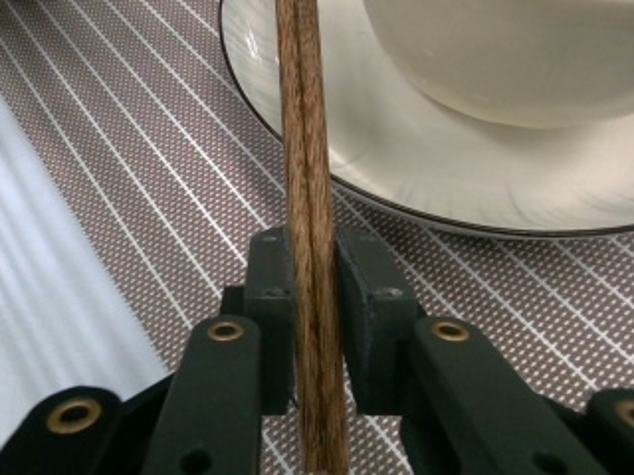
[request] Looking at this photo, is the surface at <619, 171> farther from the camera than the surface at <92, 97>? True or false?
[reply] false
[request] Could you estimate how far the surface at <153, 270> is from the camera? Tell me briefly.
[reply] Relative to the camera, the surface at <153, 270> sits at a depth of 5.4 in.
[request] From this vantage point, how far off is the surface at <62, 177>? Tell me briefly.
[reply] Along the camera's viewing axis, the surface at <62, 177> is 6.1 in out.
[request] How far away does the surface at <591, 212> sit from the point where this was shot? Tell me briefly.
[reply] Along the camera's viewing axis, the surface at <591, 212> is 4.8 in out.
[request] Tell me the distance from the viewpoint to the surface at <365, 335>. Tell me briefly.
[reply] Measured from the camera, the surface at <365, 335> is 2.9 in away.
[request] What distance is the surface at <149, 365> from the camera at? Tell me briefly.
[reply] Relative to the camera, the surface at <149, 365> sits at a depth of 5.0 in.
